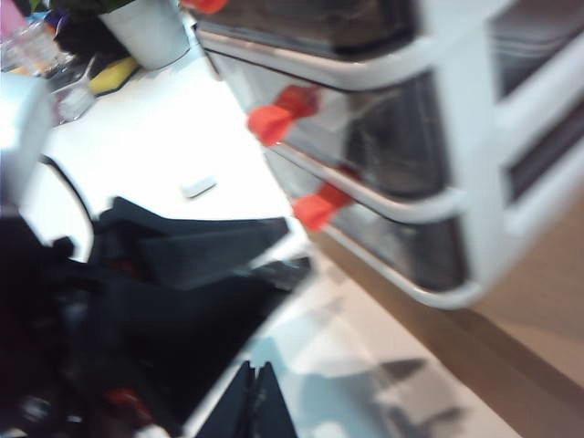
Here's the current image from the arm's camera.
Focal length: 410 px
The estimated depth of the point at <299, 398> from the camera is 10.3 inches.
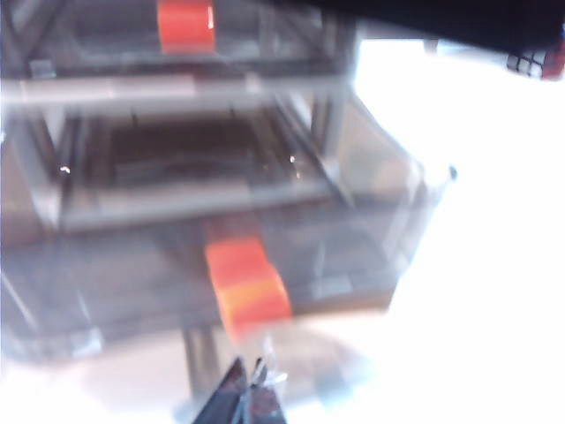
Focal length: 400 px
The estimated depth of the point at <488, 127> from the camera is 18.7 inches.
